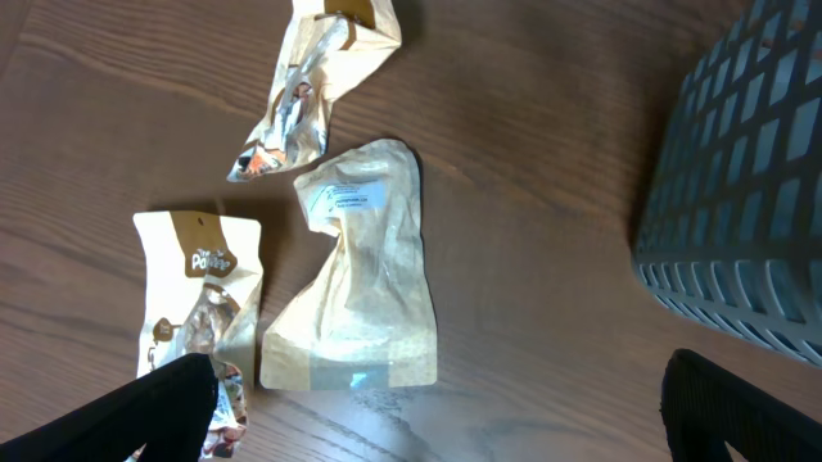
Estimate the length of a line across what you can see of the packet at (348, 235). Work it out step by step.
Real size ≈ 21.0 cm
Edges: (348, 152), (348, 388)
Size in pixels = 388 - 152 = 236 px
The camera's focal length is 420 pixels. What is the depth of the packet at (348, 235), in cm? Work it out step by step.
Depth = focal length · real size / size in pixels = 420 · 21.0 / 236 = 37.4 cm
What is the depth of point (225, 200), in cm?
41.1
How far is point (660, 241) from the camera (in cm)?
30.4
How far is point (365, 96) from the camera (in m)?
0.412
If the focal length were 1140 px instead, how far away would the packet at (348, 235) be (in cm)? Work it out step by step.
Depth = focal length · real size / size in pixels = 1140 · 21.0 / 236 = 101.4 cm
